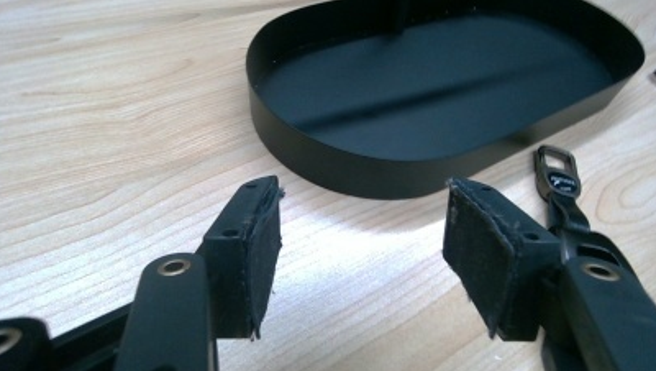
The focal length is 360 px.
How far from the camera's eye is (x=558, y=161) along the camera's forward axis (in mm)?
216

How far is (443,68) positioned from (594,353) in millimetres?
246

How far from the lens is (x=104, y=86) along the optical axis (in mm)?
219

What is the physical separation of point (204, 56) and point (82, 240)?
0.489ft

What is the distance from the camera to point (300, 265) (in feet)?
0.52

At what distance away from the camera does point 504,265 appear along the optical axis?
7.2 centimetres

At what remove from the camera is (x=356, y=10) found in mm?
261

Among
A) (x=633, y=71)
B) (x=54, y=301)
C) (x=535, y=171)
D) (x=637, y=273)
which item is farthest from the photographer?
(x=633, y=71)

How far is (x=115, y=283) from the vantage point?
145 millimetres

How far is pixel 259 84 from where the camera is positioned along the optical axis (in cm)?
22.4

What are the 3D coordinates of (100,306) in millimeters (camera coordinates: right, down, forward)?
(-89, 47, 139)

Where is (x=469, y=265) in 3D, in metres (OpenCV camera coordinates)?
(0.035, 0.020, 0.087)

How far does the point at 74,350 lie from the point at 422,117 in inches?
8.20

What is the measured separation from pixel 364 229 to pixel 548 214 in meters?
0.10

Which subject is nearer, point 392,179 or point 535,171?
point 392,179

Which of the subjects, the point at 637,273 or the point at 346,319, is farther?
the point at 637,273

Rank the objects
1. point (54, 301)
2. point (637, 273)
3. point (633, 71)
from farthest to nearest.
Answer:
point (633, 71) → point (637, 273) → point (54, 301)

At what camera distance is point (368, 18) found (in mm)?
271

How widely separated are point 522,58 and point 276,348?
28.5 cm

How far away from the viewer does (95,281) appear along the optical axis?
144mm

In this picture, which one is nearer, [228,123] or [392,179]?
[392,179]

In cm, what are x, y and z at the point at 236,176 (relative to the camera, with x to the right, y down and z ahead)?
(-4.7, -0.5, 18.5)
